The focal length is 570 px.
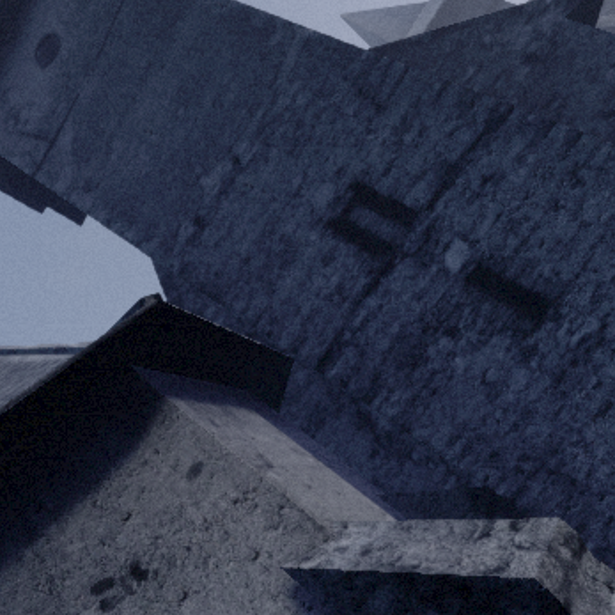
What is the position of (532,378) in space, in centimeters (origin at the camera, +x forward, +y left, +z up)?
(603, -217, -76)

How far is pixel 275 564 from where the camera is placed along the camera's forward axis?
3.77 metres

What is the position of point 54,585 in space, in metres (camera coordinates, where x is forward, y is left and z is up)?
(3.39, 1.72, -1.88)

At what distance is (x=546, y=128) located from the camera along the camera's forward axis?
6577mm

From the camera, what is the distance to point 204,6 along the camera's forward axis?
26.7ft

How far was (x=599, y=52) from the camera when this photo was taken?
9.11 meters

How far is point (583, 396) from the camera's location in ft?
19.3

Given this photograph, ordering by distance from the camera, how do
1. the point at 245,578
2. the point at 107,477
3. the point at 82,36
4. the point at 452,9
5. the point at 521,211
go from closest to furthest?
1. the point at 245,578
2. the point at 107,477
3. the point at 521,211
4. the point at 82,36
5. the point at 452,9

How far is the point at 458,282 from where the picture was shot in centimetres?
644

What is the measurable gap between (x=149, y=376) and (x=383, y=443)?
4.79 metres

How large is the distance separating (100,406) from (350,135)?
4406 mm

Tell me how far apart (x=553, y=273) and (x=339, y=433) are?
4.00m

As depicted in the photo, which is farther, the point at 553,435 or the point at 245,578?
the point at 553,435

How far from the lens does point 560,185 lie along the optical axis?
641cm

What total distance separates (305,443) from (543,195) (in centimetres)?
352

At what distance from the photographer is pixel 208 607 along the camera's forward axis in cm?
348

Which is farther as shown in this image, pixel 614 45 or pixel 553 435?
pixel 614 45

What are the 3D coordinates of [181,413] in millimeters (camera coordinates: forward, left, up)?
(4515, 1049, -885)

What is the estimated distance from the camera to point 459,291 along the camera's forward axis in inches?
253

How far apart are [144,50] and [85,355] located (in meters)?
5.81

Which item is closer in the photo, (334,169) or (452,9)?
(334,169)

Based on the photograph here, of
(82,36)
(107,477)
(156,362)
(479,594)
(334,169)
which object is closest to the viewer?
(479,594)

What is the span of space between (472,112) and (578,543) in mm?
4769
